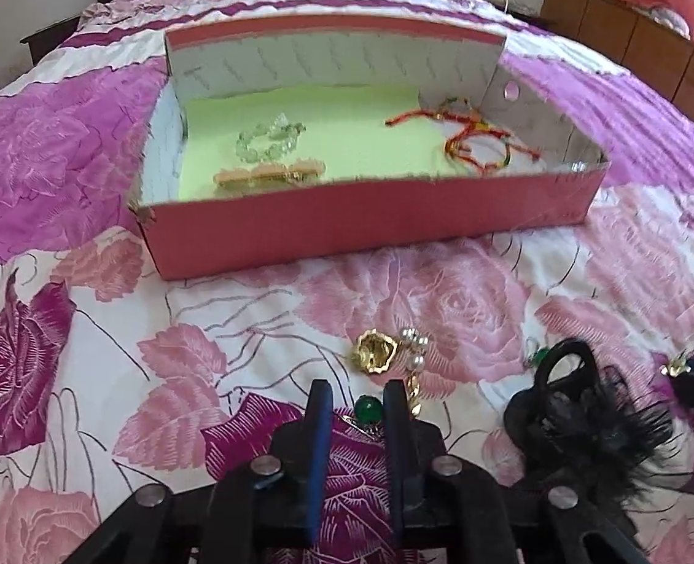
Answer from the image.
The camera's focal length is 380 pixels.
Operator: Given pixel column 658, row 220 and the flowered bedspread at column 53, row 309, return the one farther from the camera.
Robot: Pixel column 658, row 220.
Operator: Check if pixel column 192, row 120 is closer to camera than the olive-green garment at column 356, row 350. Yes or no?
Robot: Not found.
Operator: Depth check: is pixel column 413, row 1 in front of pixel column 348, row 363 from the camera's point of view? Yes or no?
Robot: No.
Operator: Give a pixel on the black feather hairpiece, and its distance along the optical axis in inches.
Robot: column 575, row 432, 4 inches
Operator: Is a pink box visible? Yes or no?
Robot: Yes.
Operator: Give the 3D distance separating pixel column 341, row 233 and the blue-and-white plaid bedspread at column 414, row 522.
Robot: No blue-and-white plaid bedspread visible.
